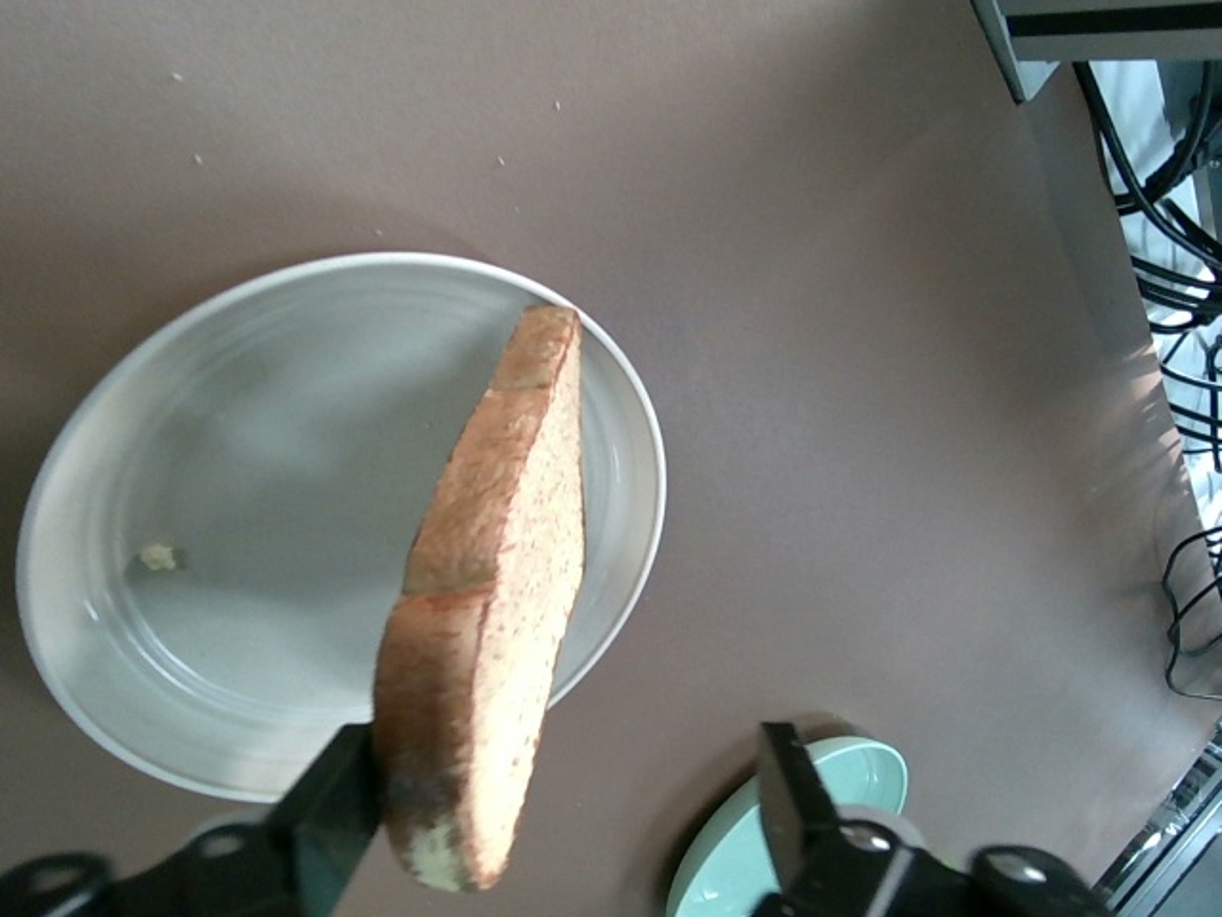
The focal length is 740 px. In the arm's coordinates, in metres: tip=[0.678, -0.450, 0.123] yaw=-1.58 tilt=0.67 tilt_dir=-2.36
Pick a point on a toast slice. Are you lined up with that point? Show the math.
Toast slice: at (478, 621)
Spot straight below the gripper: (533, 685)
Error right in the picture ≈ -0.017 m
Error up in the picture ≈ 0.048 m
Picture right, in the arm's axes = (cos(yaw), sin(yaw)) = (cos(-1.58), sin(-1.58)) = (-0.009, -1.000)
Picture up, in the arm's axes = (-sin(yaw), cos(yaw)) = (1.000, -0.009)
Move = error right × picture right + error up × picture up = -0.017 × (-0.009, -1.000) + 0.048 × (1.000, -0.009) = (0.048, 0.017) m
Target = tip + move = (0.678, -0.450) + (0.048, 0.017) = (0.726, -0.433) m
Distance to move = √(0.048² + 0.017²) = 0.051 m
Lined up (within 0.02 m)? 0.051 ≥ 0.02, so no
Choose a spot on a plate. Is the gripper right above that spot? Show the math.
Plate: at (231, 497)
Spot straight below the gripper: (533, 685)
Error right in the picture ≈ -0.054 m
Error up in the picture ≈ 0.016 m
Picture right, in the arm's axes = (cos(yaw), sin(yaw)) = (cos(-1.58), sin(-1.58)) = (-0.009, -1.000)
Picture up, in the arm's axes = (-sin(yaw), cos(yaw)) = (1.000, -0.009)
Move = error right × picture right + error up × picture up = -0.054 × (-0.009, -1.000) + 0.016 × (1.000, -0.009) = (0.016, 0.054) m
Target = tip + move = (0.678, -0.450) + (0.016, 0.054) = (0.694, -0.396) m
Distance to move = √(0.016² + 0.054²) = 0.056 m
Lined up (within 0.02 m)? 0.056 ≥ 0.02, so no
